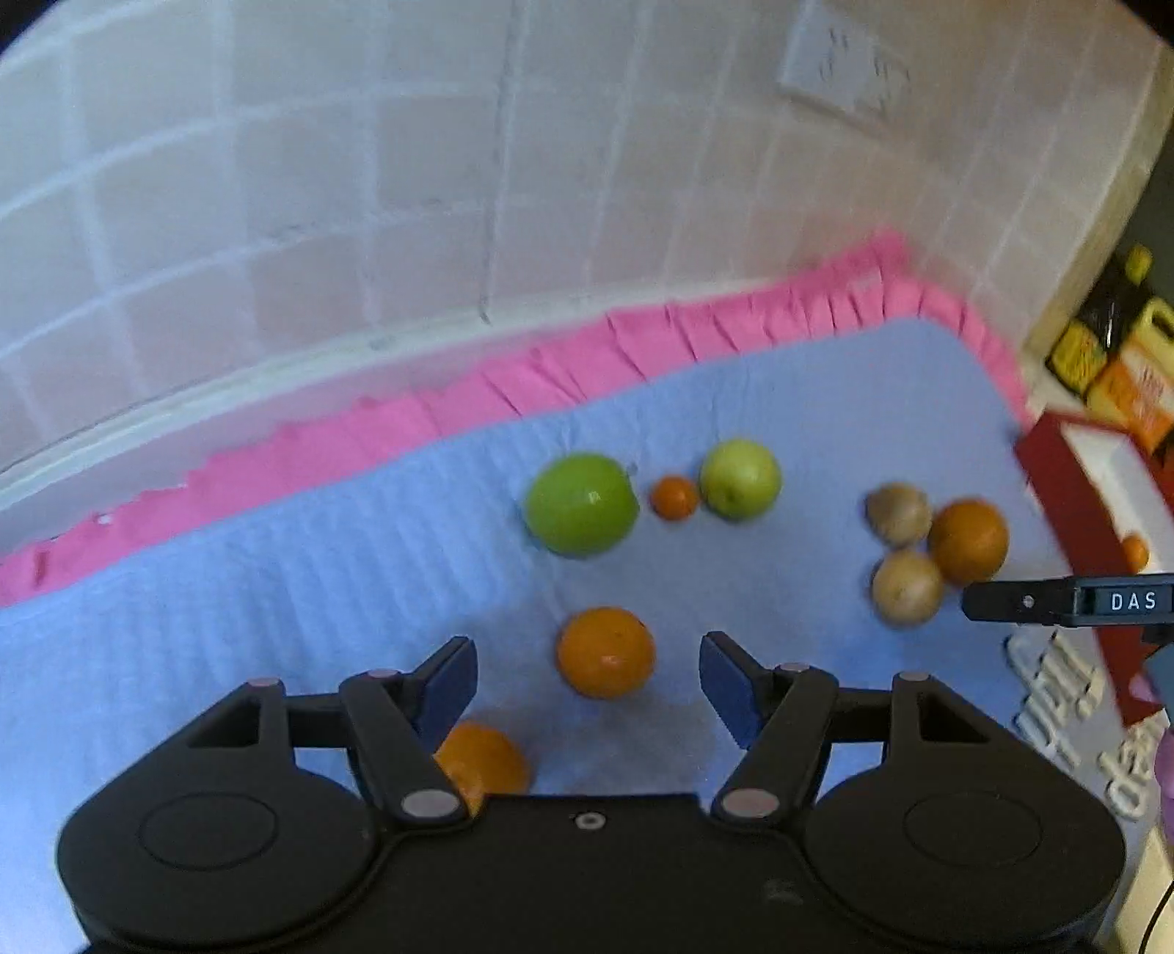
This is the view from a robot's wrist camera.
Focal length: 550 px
Operator: Would a person facing the camera need to reach to their right to get the brown fruit seen at (968, 534)?
Robot: no
Operator: From the middle of the image, which direction, right or left, should a sideways sweep go so that it meets the brown stickered kiwi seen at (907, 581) on its way to the border?
Robot: right
Operator: Suppose someone at the camera is told the green fruit seen at (580, 505) is leftward of the brown stickered kiwi. Were they told the truth?
Robot: yes
Operator: If this photo is mirrored horizontally, which side of the green fruit seen at (580, 505) will the brown fruit seen at (968, 534) be on, left or right?
Robot: left
